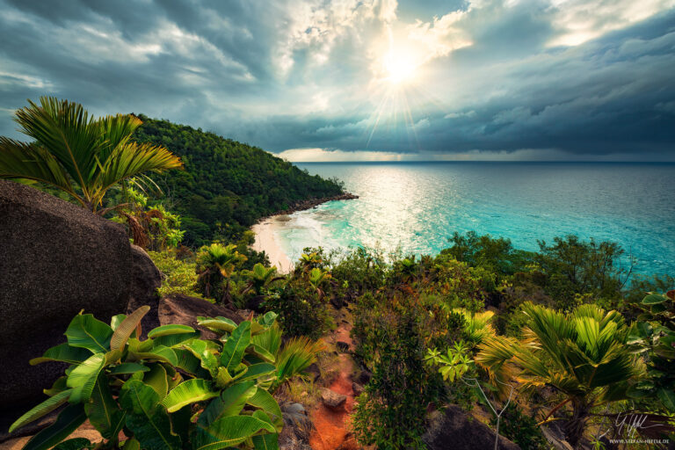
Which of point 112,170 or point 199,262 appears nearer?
point 112,170

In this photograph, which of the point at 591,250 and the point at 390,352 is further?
the point at 591,250

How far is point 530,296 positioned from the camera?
12.1m

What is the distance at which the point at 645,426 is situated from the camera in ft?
8.45

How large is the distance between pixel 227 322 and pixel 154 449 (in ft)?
3.20

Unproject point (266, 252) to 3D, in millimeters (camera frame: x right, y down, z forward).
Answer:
(-7457, 2918, 26500)

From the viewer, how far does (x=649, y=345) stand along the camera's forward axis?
2.18m

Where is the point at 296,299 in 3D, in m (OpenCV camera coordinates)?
(-0.90, 1.64, 5.55)

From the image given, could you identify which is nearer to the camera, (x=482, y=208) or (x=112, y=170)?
(x=112, y=170)

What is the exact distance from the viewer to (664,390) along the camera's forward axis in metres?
2.12

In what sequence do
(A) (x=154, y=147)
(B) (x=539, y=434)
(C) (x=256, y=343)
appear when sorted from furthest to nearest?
(A) (x=154, y=147)
(B) (x=539, y=434)
(C) (x=256, y=343)

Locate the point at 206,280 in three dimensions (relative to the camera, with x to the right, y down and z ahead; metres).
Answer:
(-3.85, 1.64, 7.37)

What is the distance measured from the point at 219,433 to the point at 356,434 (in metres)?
2.61

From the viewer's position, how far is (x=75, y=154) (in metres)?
3.11

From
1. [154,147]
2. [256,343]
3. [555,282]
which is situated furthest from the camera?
[555,282]

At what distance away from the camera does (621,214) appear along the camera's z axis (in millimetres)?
56719

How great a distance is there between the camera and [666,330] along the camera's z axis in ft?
6.97

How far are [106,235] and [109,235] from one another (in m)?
0.03

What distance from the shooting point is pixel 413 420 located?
3170 mm

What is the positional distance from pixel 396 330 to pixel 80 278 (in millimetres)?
3754

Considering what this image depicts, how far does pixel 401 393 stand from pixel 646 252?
53.1 m

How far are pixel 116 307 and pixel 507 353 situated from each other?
194 inches

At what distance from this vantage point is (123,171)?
3.52m
